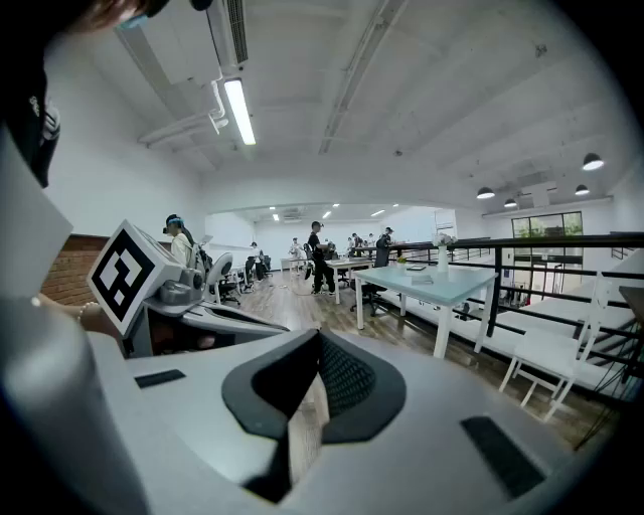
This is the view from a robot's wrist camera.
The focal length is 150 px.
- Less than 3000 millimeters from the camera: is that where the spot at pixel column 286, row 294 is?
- No.
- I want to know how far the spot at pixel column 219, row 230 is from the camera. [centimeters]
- The depth is 381.2 centimeters.
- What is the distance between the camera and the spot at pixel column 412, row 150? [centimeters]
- Estimated at 320.7 centimeters.
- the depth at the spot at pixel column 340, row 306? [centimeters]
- I'd estimate 269.3 centimeters.
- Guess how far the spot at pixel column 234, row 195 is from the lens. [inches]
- Somewhere near 123.7 inches.
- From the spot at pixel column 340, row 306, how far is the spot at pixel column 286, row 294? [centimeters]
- roughly 182.5 centimeters
